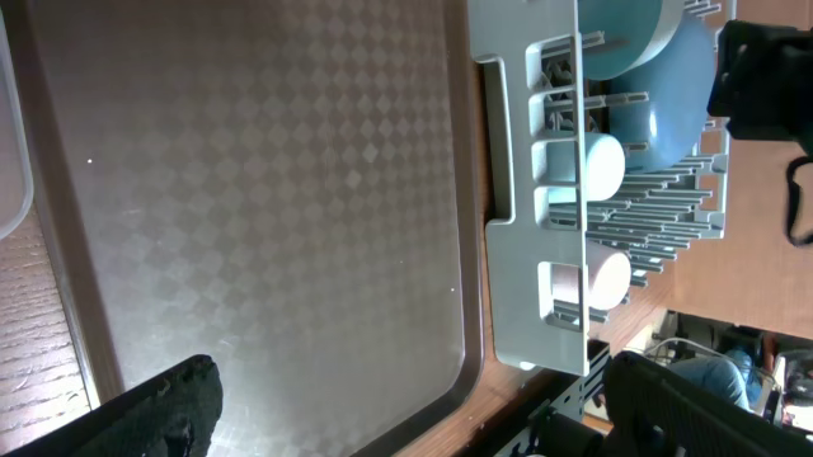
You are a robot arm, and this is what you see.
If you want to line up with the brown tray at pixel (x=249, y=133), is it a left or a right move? left
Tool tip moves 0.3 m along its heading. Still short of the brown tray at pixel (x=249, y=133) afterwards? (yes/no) No
